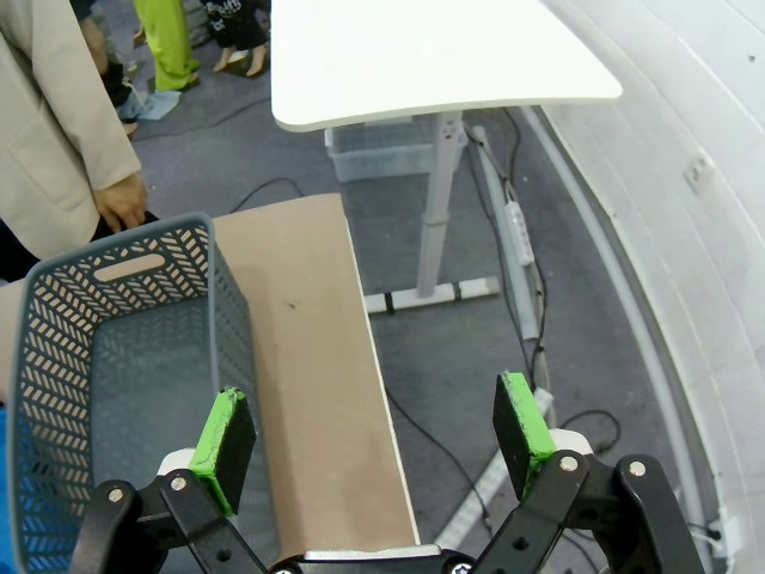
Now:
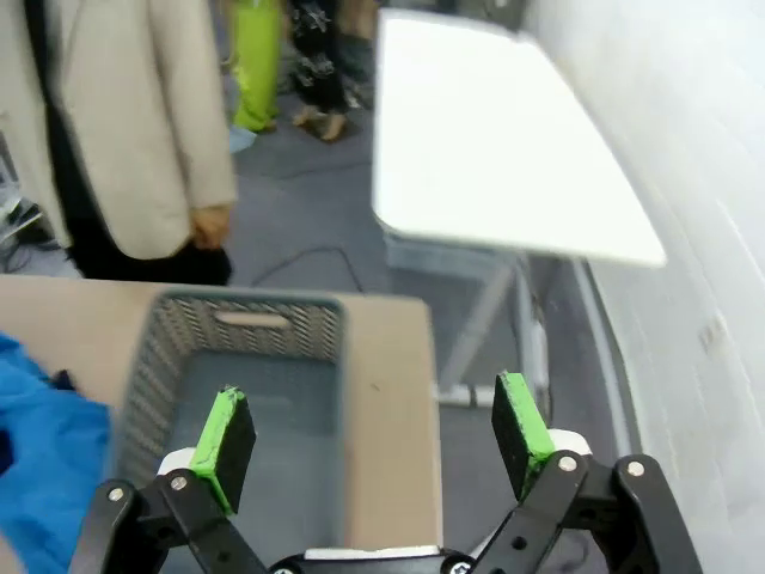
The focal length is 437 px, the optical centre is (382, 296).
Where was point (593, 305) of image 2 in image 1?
[566, 170]
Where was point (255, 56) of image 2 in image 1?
[155, 18]
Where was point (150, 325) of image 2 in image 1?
[31, 310]
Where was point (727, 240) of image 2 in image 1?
[690, 71]
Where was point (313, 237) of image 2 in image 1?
[258, 173]
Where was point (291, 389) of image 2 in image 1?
[198, 333]
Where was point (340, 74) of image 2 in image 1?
[251, 9]
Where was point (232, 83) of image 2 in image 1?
[148, 51]
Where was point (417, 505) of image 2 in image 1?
[366, 435]
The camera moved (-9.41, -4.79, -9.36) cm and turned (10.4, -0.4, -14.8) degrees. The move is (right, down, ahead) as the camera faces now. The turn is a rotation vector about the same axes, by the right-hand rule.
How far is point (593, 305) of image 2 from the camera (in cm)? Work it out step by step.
In image 1: (566, 170)
Lens distortion: too large to triangulate
Depth ≈ 181.5 cm
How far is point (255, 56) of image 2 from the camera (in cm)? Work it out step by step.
In image 1: (155, 18)
Lens distortion: too large to triangulate
Depth ≈ 193.8 cm
